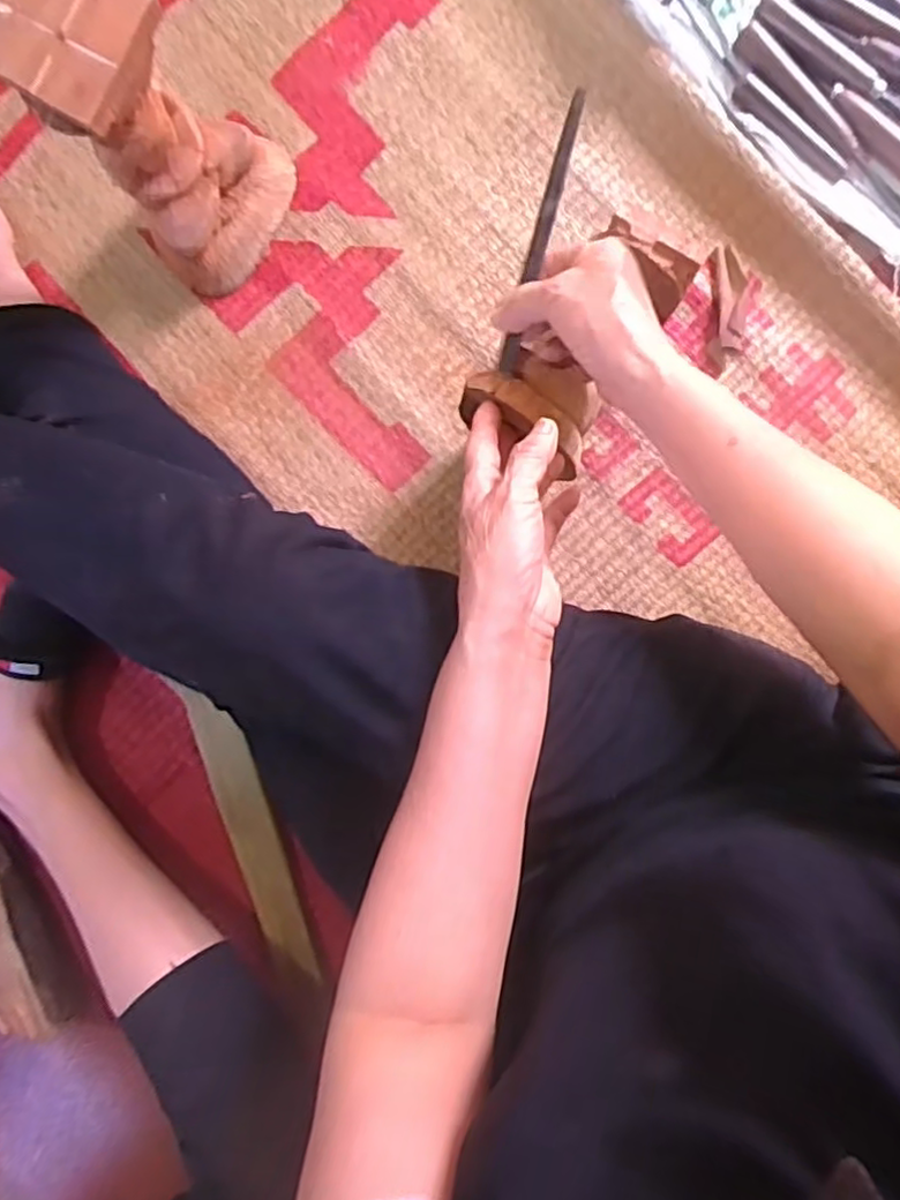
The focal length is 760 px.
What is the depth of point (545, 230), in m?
0.452
